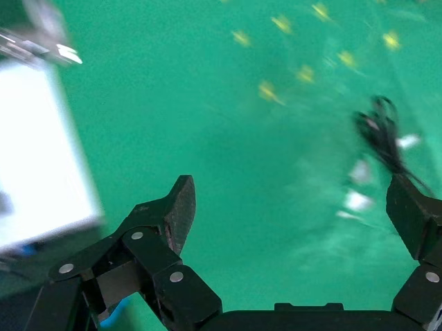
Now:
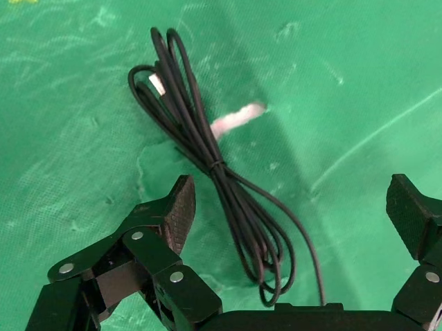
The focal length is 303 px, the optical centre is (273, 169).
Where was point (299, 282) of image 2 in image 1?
hidden
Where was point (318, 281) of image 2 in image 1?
hidden
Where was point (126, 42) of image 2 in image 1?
[337, 110]
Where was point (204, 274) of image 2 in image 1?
[366, 231]
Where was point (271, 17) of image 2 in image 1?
[406, 100]
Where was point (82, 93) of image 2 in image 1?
[315, 133]
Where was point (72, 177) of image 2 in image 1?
[307, 173]
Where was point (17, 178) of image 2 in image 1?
[282, 172]
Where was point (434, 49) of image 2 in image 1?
out of view
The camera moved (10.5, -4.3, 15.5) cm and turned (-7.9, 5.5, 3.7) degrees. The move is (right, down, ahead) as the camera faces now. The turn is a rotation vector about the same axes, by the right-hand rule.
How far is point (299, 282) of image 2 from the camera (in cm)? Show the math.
Same point in image 1: hidden, so can't triangulate
Depth by eye ≈ 17.5 cm
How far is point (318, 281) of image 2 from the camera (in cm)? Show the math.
Same point in image 1: hidden, so can't triangulate
Depth by eye ≈ 17.6 cm
